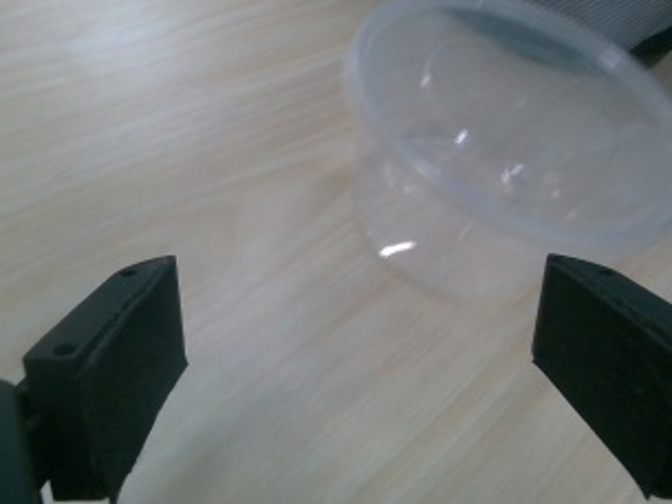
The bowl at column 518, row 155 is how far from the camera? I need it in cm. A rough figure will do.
Approximately 25 centimetres.
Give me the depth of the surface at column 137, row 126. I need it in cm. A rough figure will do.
The depth is 21 centimetres.
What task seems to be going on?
The open gripper may be about to pick up the clear plastic container, though it hasn't grasped anything yet.
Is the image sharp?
No, it's somewhat blurry.
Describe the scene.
A clear, round plastic container sits on a light wood-grain surface toward the upper right. Two dark gripper fingers reach in from the lower left and lower right. Part of a grey textured object shows in the top right corner.
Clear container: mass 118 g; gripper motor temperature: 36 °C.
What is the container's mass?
The clear container's mass is 118 g.
